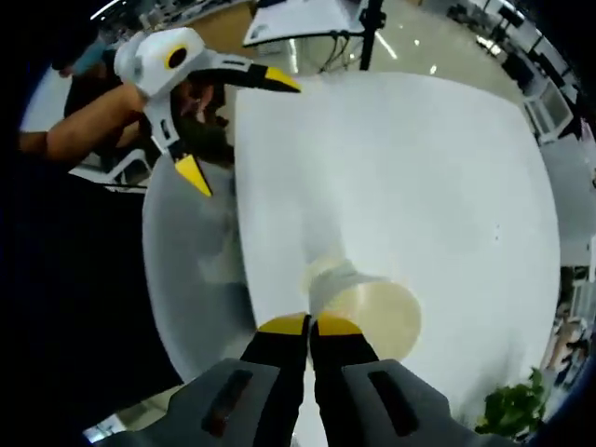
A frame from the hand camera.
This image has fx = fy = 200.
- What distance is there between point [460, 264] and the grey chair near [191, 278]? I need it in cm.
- 53.6cm
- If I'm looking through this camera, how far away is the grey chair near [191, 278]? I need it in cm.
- 29.7cm
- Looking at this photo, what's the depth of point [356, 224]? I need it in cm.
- 35.2cm
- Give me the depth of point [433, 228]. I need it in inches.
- 13.4in
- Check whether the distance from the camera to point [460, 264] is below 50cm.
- Yes
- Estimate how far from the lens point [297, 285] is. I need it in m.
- 0.346m
